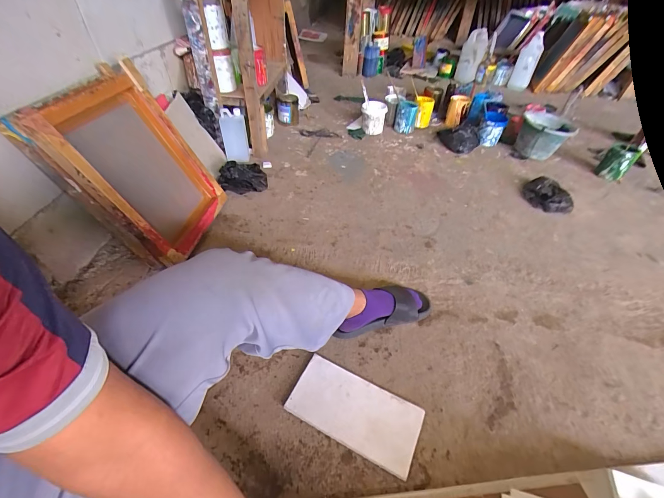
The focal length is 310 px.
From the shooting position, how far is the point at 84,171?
2.328 feet

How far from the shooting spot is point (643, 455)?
61.5 cm

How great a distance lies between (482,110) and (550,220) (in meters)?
0.684

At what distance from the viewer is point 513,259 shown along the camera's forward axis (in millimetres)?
973

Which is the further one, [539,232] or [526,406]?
[539,232]

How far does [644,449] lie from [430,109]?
4.624 ft

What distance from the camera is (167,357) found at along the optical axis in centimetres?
35.8

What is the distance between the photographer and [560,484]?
0.563 meters

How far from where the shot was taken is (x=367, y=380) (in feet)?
2.367

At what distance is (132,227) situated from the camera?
802 mm

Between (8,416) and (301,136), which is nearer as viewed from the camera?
(8,416)

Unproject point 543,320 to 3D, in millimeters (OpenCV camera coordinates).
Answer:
(564, 192, 823)

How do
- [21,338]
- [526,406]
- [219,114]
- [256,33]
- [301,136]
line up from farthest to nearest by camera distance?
[256,33] → [301,136] → [219,114] → [526,406] → [21,338]

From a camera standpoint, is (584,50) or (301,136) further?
(584,50)

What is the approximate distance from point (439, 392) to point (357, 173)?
889mm

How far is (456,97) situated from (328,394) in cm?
150.8

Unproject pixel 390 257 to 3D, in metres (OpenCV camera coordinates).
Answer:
(0.185, 0.028, 0.970)

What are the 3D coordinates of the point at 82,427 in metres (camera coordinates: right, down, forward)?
(-0.210, 0.150, 0.260)

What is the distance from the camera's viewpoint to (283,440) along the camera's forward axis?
2.028 ft

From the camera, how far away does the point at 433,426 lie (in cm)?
64.5

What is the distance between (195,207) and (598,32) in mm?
2195

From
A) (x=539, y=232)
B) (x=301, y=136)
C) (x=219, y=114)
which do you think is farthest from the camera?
(x=301, y=136)

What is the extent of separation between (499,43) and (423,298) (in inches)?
86.59
